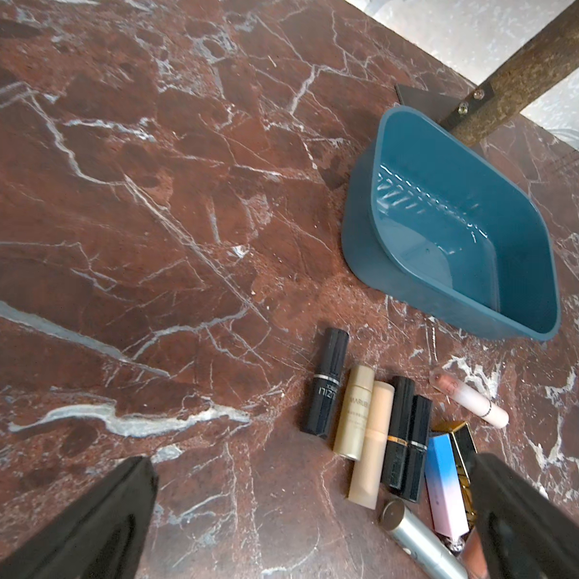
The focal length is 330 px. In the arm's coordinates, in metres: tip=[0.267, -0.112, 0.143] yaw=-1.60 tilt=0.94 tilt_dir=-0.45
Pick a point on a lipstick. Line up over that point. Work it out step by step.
Lipstick: at (326, 380)
Going straight down, the gripper lands at: (207, 443)
Error right in the picture ~ 0.077 m
Error up in the picture ~ 0.038 m
Picture right, in the arm's axes = (cos(yaw), sin(yaw)) = (cos(-1.60), sin(-1.60)) = (-0.029, -1.000)
Picture up, in the arm's axes = (-sin(yaw), cos(yaw)) = (1.000, -0.029)
Move = error right * picture right + error up * picture up = 0.077 * (-0.029, -1.000) + 0.038 * (1.000, -0.029) = (0.036, -0.078) m
New position = tip + move = (0.267, -0.112) + (0.036, -0.078) = (0.303, -0.190) m
Distance to move = sqrt(0.036**2 + (-0.078)**2) = 0.086 m
Lined up already (within 0.02 m)? 0.086 >= 0.02, so no
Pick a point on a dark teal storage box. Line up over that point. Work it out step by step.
Dark teal storage box: at (445, 238)
Going straight down, the gripper lands at: (207, 443)
Error right in the picture ~ 0.250 m
Error up in the picture ~ 0.197 m
Picture right, in the arm's axes = (cos(yaw), sin(yaw)) = (cos(-1.60), sin(-1.60)) = (-0.029, -1.000)
Picture up, in the arm's axes = (-sin(yaw), cos(yaw)) = (1.000, -0.029)
Move = error right * picture right + error up * picture up = 0.250 * (-0.029, -1.000) + 0.197 * (1.000, -0.029) = (0.190, -0.256) m
New position = tip + move = (0.267, -0.112) + (0.190, -0.256) = (0.457, -0.368) m
Distance to move = sqrt(0.190**2 + (-0.256)**2) = 0.319 m
Lined up already (within 0.02 m)? 0.319 >= 0.02, so no
